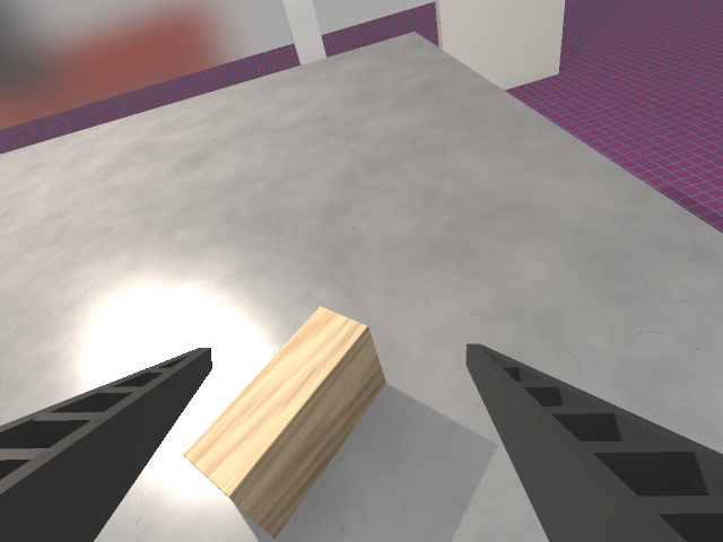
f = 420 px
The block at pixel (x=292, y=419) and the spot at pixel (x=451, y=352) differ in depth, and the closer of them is the block at pixel (x=292, y=419).
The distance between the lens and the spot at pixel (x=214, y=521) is 19.6 cm.
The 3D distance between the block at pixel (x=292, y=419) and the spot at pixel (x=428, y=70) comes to 54.2 cm.
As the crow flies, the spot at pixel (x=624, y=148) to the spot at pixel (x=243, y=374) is 181.2 cm.
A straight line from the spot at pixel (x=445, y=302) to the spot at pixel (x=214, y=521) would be 16.9 cm long.
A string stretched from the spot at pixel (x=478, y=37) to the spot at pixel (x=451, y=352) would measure 221.8 cm.
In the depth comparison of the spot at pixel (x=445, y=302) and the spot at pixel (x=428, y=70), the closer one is the spot at pixel (x=445, y=302).
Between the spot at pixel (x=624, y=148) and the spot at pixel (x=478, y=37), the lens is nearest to the spot at pixel (x=624, y=148).
